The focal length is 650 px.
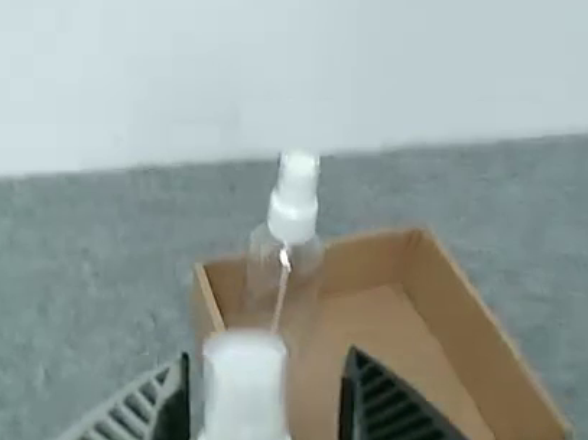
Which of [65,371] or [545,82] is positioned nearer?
[65,371]

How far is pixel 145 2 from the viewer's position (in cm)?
42.1

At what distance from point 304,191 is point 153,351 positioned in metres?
0.125

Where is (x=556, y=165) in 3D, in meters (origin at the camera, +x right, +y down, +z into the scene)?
(0.194, -0.040, 0.497)

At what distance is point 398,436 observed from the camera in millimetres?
98

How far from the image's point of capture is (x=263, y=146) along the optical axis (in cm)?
49.7

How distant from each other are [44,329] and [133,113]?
17.7cm

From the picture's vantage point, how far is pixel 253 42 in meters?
0.455

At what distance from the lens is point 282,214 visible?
0.971 ft

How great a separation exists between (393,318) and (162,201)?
16.3 cm

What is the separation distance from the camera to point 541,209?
1.516 ft

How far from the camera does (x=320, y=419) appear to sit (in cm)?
33.0

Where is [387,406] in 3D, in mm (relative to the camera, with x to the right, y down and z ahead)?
(15, 31, 106)

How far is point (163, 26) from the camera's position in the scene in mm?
432

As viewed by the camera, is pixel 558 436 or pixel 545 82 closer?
pixel 558 436

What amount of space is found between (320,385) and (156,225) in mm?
143

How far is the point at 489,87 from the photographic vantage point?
1.739 feet

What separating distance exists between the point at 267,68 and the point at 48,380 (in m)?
0.261

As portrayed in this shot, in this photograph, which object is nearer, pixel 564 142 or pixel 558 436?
pixel 558 436

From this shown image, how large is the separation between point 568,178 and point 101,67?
338mm

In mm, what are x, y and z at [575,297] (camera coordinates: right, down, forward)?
(172, 48, 407)
